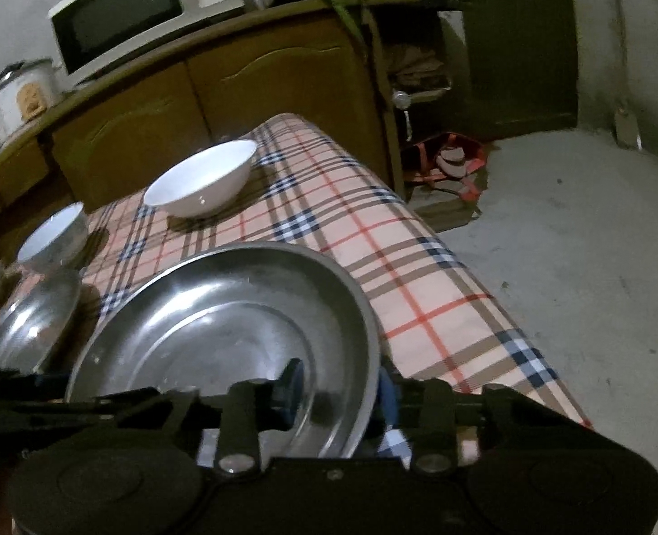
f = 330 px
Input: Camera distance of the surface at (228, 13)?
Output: 58.5cm
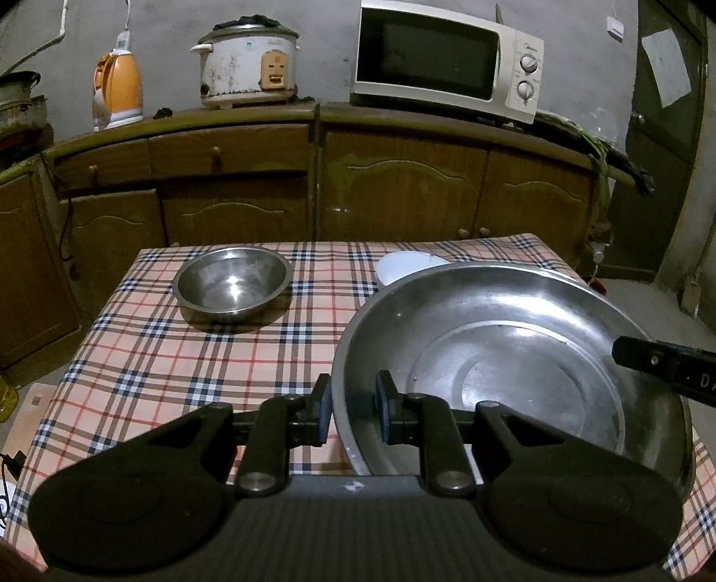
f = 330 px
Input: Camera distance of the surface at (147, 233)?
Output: 72.0cm
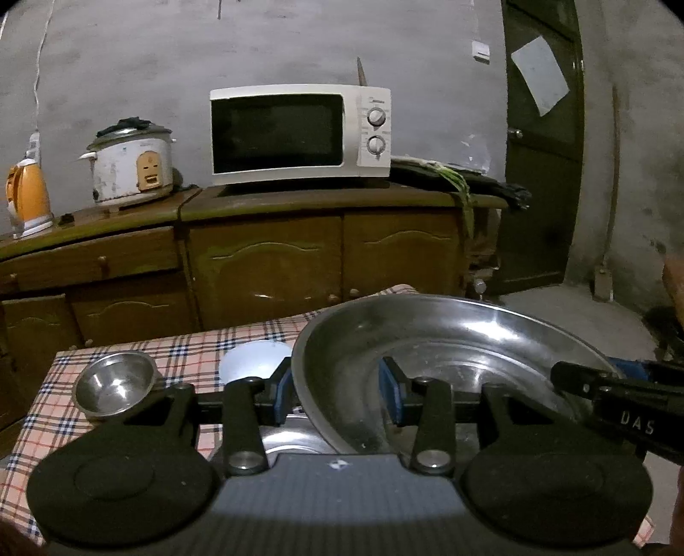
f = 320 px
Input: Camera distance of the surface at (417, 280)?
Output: 88.5cm
